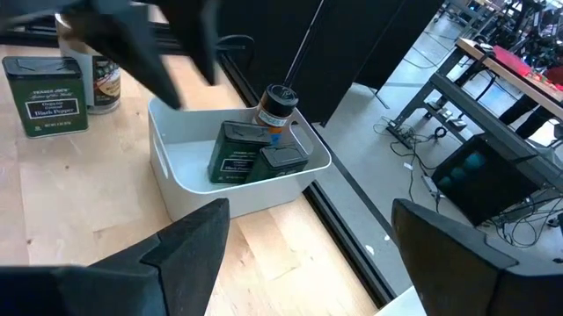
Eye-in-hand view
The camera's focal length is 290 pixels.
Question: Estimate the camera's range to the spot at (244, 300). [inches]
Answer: Relative to the camera, the spot at (244, 300) sits at a depth of 11.2 in.

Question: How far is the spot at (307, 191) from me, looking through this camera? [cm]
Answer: Relative to the camera, the spot at (307, 191) sits at a depth of 40.1 cm.

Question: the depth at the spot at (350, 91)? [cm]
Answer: The spot at (350, 91) appears at a camera distance of 271.7 cm.

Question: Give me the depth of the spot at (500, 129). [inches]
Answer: The spot at (500, 129) is at a depth of 75.9 in.

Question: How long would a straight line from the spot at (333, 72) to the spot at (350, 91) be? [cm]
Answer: The direct distance between the spot at (333, 72) and the spot at (350, 91) works out to 109.9 cm.

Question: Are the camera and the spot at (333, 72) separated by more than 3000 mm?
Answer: No.

